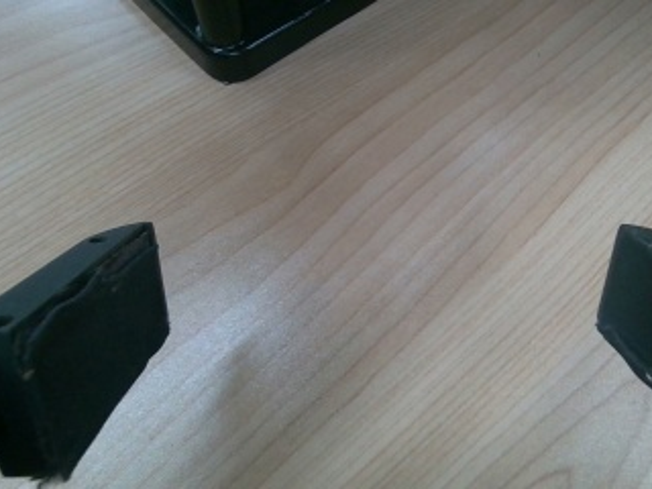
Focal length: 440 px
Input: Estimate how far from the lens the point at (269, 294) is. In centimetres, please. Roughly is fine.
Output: 14 cm
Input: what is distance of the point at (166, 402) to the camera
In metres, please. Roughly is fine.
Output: 0.13 m
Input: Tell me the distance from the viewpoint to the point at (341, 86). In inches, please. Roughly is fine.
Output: 7 in
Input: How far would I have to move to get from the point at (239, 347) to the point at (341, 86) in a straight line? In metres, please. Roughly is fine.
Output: 0.11 m
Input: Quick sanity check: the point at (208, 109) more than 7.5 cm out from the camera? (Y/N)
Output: Y
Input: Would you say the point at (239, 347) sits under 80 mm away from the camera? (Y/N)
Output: N
